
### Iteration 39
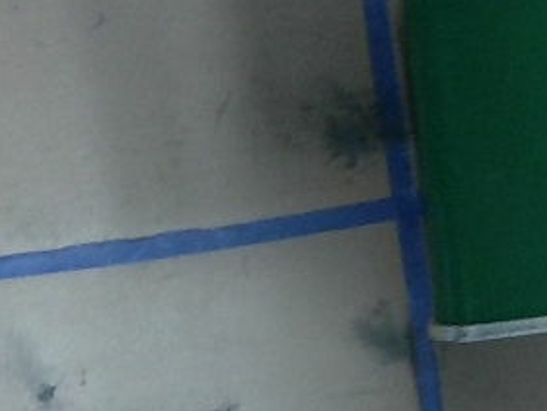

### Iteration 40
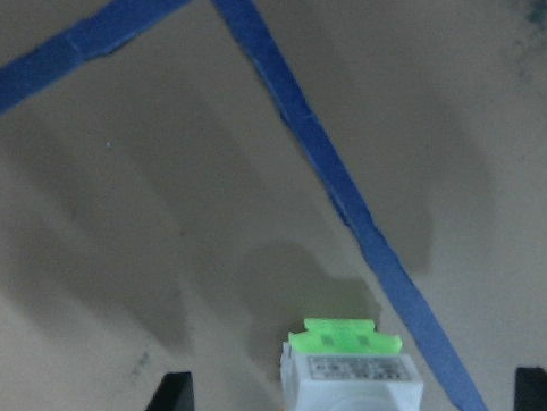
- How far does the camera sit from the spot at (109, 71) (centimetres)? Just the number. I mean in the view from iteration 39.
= 37.1
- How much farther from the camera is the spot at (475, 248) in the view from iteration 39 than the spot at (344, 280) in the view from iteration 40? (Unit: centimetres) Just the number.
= 14.3
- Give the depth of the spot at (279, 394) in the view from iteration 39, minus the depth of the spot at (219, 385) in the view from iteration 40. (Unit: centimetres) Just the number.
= 20.3
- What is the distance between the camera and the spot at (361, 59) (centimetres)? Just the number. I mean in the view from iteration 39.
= 37.9
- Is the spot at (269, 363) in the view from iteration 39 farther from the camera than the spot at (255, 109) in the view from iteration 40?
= Yes
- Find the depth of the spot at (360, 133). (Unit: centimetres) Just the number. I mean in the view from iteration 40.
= 15.9
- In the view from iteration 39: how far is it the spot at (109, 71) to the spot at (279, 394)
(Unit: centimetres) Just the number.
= 15.4
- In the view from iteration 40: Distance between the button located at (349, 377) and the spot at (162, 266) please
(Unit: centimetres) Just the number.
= 6.6
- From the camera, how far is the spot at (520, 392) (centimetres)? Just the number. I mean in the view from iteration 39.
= 39.3
